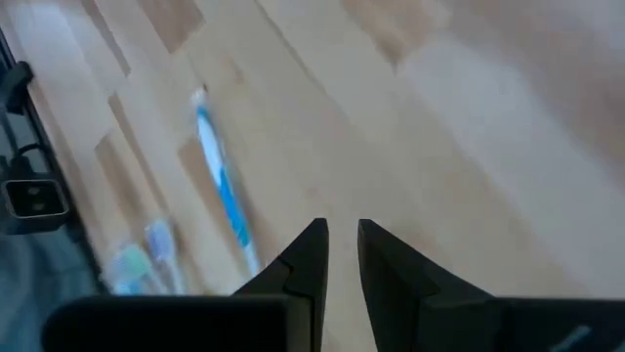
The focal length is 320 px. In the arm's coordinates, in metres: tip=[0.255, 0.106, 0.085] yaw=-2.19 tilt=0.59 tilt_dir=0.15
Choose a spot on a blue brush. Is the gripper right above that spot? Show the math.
Blue brush: pixel (229, 202)
Spot straight below the gripper: (394, 213)
Error right in the image ≈ -0.124 m
Error up in the image ≈ 0.005 m
Image right, in the arm's axes = (cos(yaw), sin(yaw)) = (cos(-2.19), sin(-2.19)) = (-0.580, -0.814)
Image up, in the arm's axes = (-sin(yaw), cos(yaw)) = (0.814, -0.580)
Move = error right · image right + error up · image up = -0.124 · (-0.580, -0.814) + 0.005 · (0.814, -0.580) = (0.076, 0.098) m
New position = tip + move = (0.255, 0.106) + (0.076, 0.098) = (0.331, 0.204) m
Length of the move = √(0.076² + 0.098²) = 0.124 m
Lined up (within 0.02 m)? 0.124 ≥ 0.02, so no
